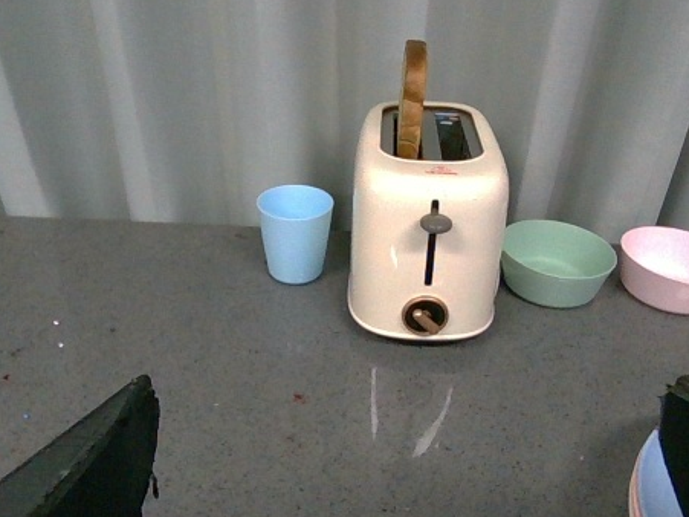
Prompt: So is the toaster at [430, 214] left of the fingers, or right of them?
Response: Right, as far as I can tell.

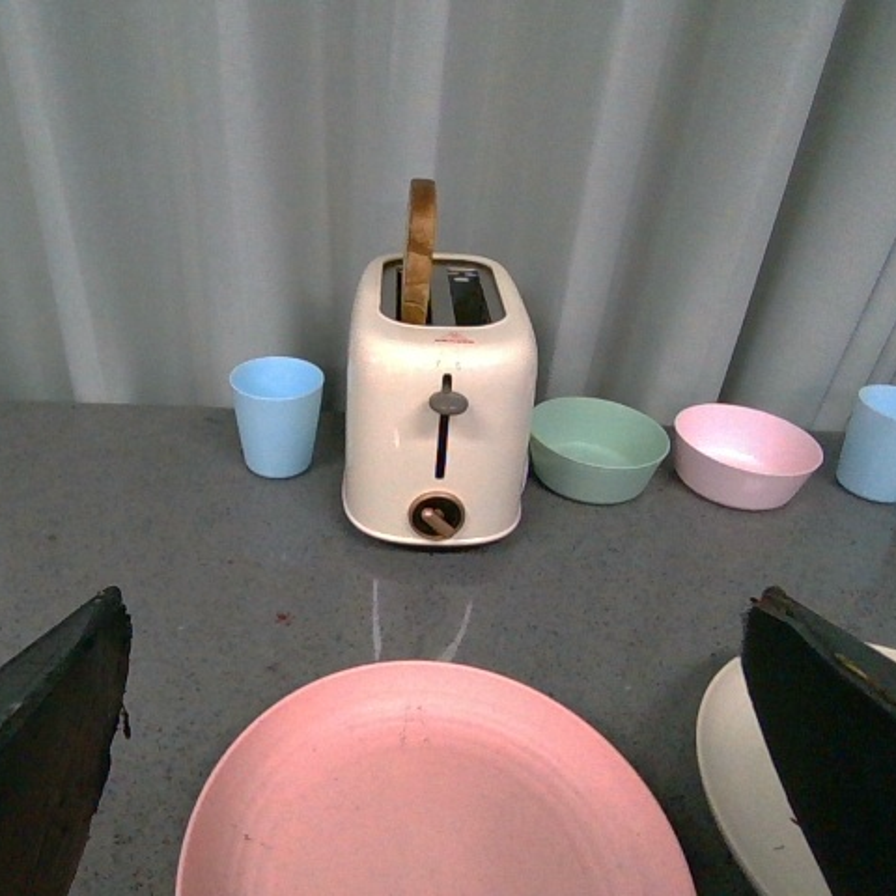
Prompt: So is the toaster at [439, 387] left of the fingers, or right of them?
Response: Right, as far as I can tell.

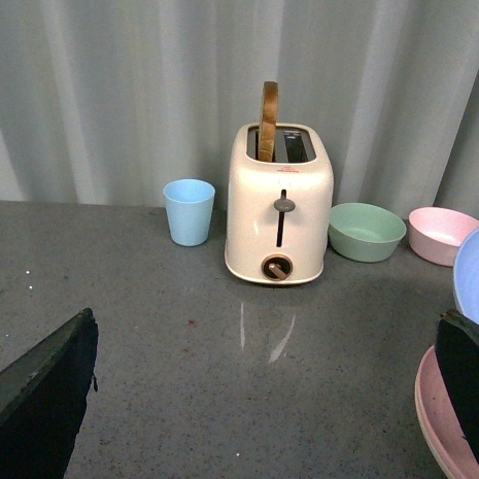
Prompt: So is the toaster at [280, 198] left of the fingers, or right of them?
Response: Right, as far as I can tell.

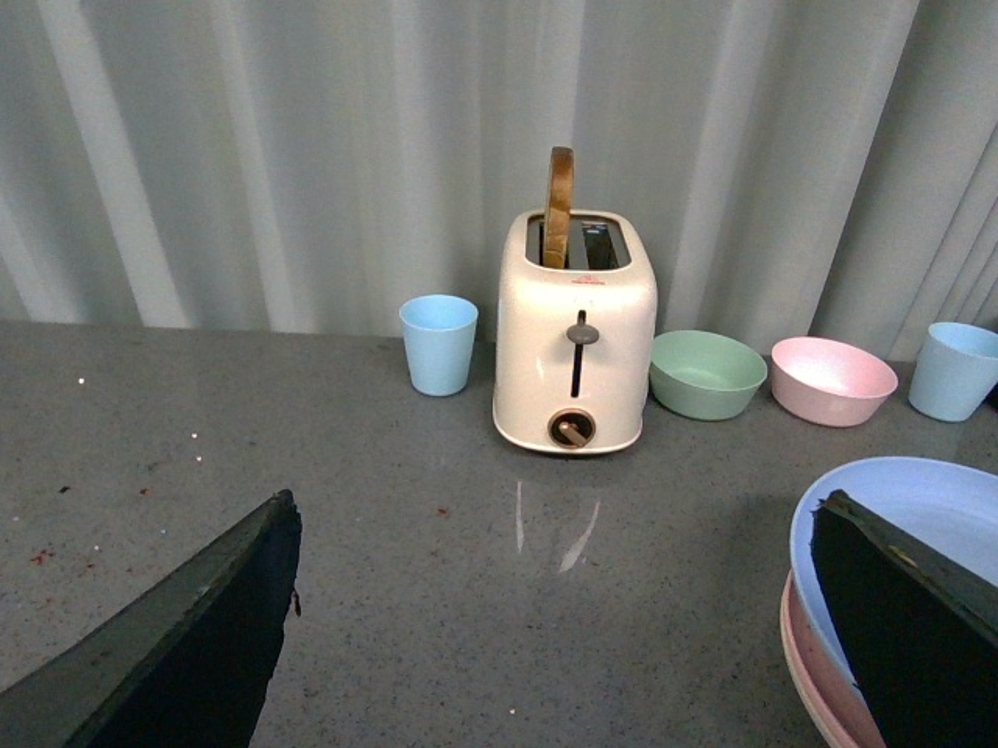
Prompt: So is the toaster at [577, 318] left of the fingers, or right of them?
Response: Right, as far as I can tell.

